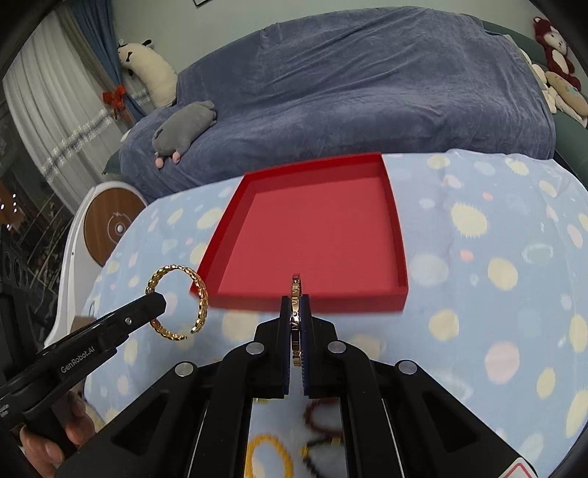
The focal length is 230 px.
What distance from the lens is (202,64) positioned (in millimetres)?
1073

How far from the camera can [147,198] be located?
3.670 ft

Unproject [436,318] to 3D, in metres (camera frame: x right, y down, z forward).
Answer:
(0.142, 0.071, 0.191)

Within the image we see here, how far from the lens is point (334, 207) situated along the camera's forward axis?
13.31 inches

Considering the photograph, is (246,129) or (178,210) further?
(246,129)

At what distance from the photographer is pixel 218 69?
1.067 metres

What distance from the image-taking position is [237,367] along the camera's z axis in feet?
0.219

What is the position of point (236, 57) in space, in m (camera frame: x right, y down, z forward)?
(-0.365, -1.176, 1.005)

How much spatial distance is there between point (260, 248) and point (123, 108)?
5.697 ft

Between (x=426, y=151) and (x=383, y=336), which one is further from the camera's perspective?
(x=426, y=151)

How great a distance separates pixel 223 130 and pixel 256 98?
29.8cm

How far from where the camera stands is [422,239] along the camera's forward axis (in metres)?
0.254

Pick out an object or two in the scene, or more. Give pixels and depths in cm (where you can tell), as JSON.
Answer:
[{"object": "thin numeral bangle", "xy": [296, 320]}, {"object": "red tray", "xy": [399, 235], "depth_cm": 21.9}]

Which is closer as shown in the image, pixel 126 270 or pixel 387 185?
pixel 387 185

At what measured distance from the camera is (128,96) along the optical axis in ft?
3.497

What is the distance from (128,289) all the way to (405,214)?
527mm

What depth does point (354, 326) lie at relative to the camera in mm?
217

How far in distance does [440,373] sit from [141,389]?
377 mm
